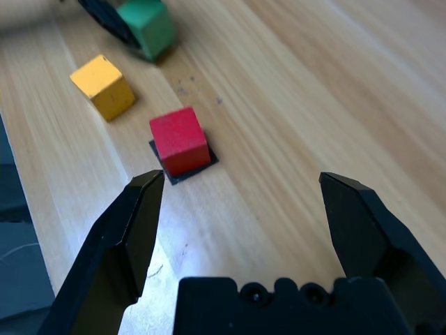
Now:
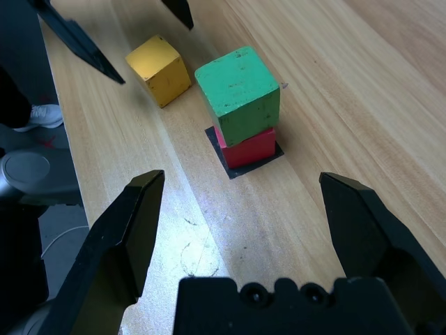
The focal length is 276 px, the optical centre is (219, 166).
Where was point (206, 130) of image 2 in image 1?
[150, 142]
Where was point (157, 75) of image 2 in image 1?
[102, 93]
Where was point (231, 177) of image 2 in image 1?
[173, 184]
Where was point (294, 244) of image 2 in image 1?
[228, 239]
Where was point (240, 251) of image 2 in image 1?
[182, 248]
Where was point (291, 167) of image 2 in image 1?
[225, 173]
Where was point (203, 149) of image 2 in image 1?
[147, 160]
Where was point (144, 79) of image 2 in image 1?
[89, 97]
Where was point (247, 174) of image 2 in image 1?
[187, 180]
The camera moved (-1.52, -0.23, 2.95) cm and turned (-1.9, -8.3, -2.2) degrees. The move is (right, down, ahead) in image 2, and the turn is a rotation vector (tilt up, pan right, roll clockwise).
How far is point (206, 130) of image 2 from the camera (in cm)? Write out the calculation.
Match in image 1: (150, 142)
Lens distortion: small
With the camera's turn undone = (150, 142) rotated by (1.9, 8.3, 2.2) degrees = (192, 132)
Disparity in x = 192 − 206 = -14 px
Pixels from centre = 192 − 219 = -27 px
Depth = (focal length × move right − pixels from centre × move ahead) / disparity = (276 × (-1.52) − (-27) × 2.95) / (-14) = (-419.52 − (-79.65)) / (-14) = -339.87 / (-14) = 24.3 cm
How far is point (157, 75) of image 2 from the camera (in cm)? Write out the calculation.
Match in image 1: (102, 93)
Lens distortion: small
With the camera's turn undone = (102, 93) rotated by (1.9, 8.3, 2.2) degrees = (149, 83)
Disparity in x = 149 − 157 = -8 px, too small to triangulate
Depth by eye ≈ 23.3 cm
